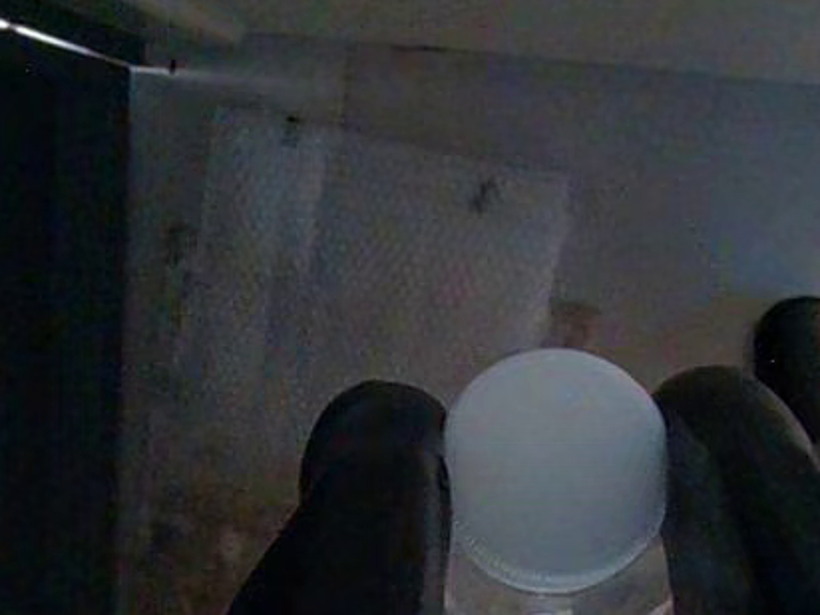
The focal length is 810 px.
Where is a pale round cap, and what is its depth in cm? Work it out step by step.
Location: (558, 466)
Endpoints: (556, 349), (556, 592)
Size in pixels = 592 − 349 = 243 px
Real size ≈ 2.9 cm
Depth = focal length × real size ÷ size in pixels = 810 × 2.9 ÷ 243 = 9.7 cm
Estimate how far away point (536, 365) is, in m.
0.100
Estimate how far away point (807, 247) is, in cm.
59.5
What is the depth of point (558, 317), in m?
0.638
